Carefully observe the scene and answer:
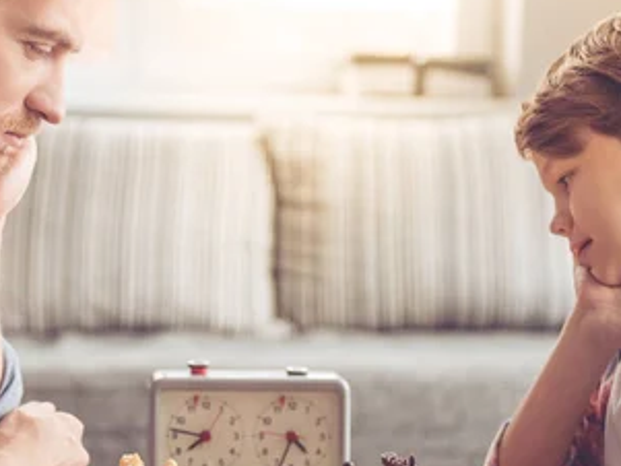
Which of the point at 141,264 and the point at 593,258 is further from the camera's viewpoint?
the point at 141,264

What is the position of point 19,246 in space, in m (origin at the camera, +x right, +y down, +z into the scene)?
(-0.74, 0.03, 3.82)

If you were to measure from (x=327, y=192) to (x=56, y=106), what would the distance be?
230cm

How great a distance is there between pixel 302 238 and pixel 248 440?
213cm

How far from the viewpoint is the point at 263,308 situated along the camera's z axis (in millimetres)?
3908

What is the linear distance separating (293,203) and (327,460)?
2.17 m

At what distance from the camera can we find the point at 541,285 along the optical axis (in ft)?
13.0

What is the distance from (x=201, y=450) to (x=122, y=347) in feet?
6.16

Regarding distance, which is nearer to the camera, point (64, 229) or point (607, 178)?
point (607, 178)

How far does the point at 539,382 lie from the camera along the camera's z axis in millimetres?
1846

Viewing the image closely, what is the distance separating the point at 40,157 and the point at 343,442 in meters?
2.24

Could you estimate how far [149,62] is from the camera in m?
4.60

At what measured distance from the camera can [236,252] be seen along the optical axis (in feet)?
12.8

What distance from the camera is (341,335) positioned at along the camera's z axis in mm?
3946

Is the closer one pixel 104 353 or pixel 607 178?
pixel 607 178

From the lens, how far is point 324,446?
1.87 meters

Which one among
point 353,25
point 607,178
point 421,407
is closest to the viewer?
point 607,178

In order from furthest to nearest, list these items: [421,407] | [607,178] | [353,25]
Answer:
[353,25] → [421,407] → [607,178]

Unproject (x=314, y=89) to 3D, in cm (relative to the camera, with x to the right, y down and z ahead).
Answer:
(1, -44, 465)

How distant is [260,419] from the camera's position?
1.86 metres

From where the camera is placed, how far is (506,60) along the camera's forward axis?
458 centimetres

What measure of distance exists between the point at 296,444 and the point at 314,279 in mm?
2100

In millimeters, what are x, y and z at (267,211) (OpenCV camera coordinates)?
(-115, -57, 3991)
